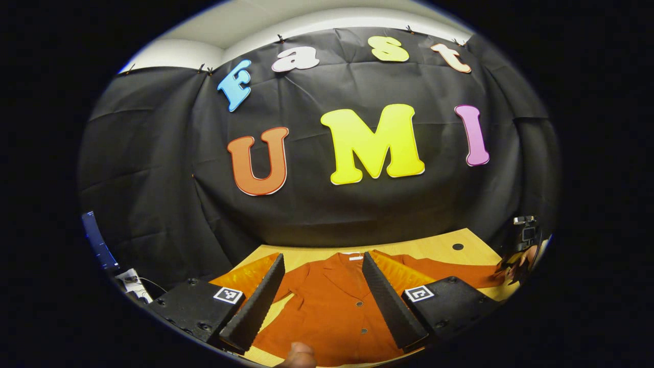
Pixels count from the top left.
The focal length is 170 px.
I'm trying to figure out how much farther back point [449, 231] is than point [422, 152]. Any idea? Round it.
about 8 cm
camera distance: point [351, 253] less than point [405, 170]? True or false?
false
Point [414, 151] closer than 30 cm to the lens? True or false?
false
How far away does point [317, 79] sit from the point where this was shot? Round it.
about 53 cm
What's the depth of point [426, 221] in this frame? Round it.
about 59 cm
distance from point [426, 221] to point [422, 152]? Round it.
about 33 cm
